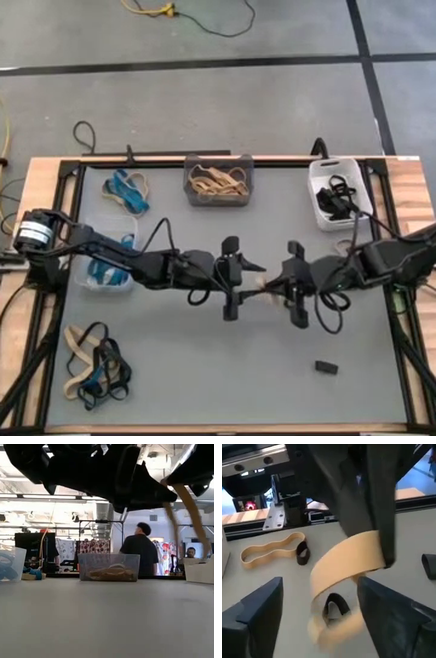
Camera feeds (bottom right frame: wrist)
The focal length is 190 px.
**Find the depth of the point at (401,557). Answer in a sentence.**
The depth at the point at (401,557) is 35.4 centimetres.

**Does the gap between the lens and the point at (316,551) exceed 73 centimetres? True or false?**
false

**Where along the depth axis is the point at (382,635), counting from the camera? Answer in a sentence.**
The point at (382,635) has a depth from the camera of 8.3 centimetres.

